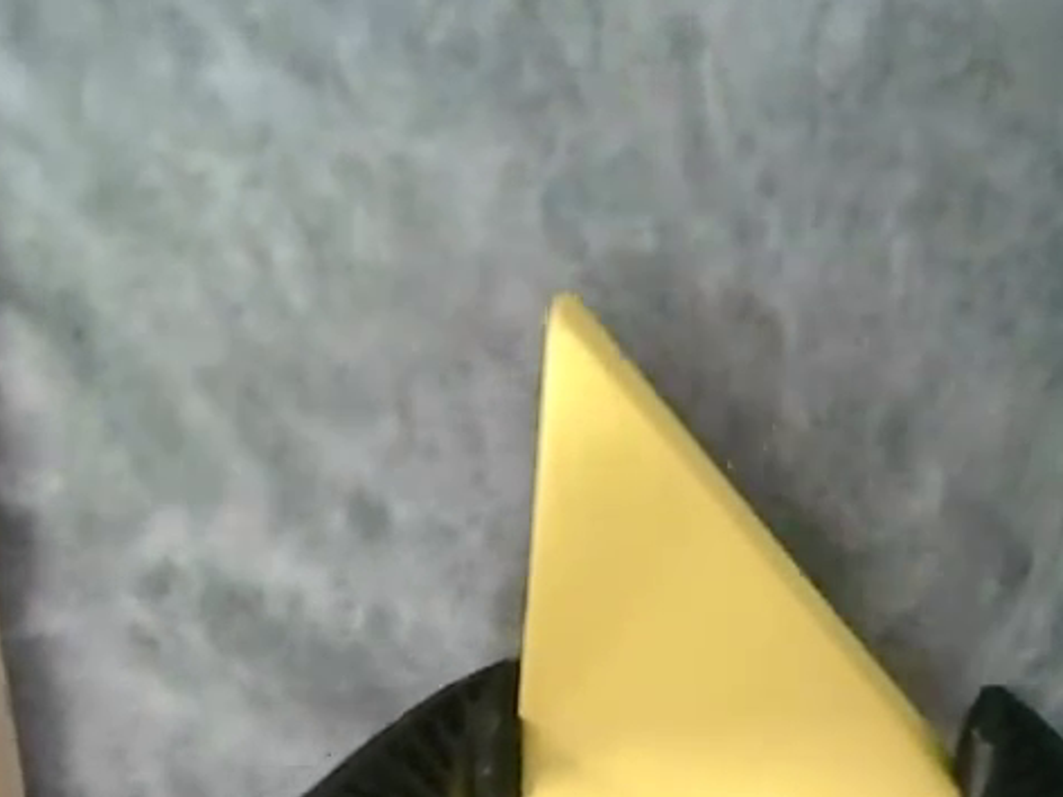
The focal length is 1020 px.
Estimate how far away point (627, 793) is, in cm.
11.4
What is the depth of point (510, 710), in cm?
11.2
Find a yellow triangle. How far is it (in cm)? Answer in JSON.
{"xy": [721, 748], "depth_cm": 11.0}
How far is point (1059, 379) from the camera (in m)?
0.101
